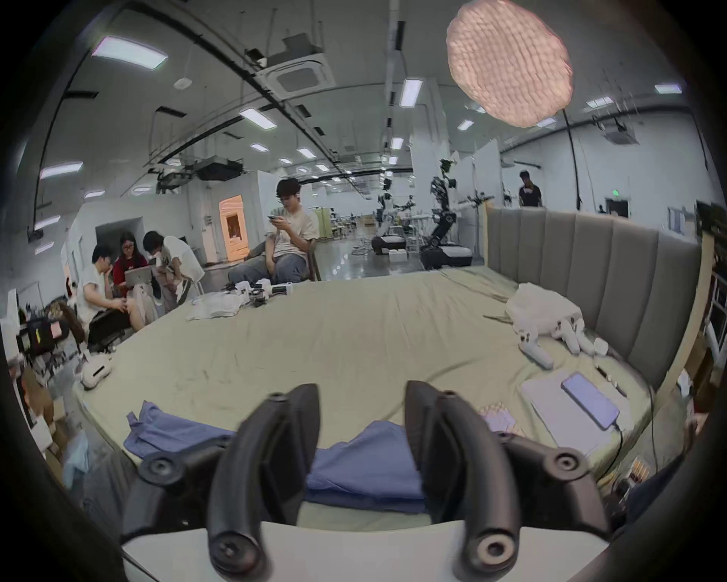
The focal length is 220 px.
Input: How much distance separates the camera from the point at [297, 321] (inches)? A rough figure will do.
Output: 30 in
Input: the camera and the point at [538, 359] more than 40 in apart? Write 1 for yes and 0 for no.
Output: 0
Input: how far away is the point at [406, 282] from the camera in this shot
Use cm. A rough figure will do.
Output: 106 cm
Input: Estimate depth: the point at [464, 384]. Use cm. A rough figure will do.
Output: 39 cm
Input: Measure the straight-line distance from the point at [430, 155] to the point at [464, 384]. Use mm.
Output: 6429 mm
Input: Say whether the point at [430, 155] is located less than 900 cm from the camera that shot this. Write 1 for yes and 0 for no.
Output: 1
